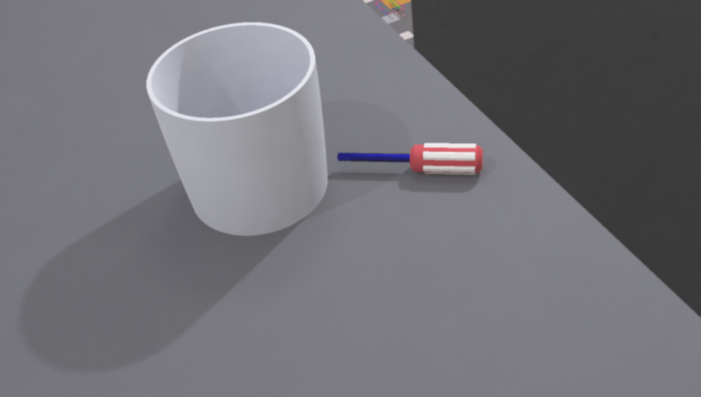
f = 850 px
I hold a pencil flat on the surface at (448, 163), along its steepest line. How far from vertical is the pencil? around 23°
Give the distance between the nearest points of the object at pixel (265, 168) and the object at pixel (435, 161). around 9 millimetres
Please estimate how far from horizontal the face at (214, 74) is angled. around 88°
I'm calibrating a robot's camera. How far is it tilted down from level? around 43°
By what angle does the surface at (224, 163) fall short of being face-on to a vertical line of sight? around 88°
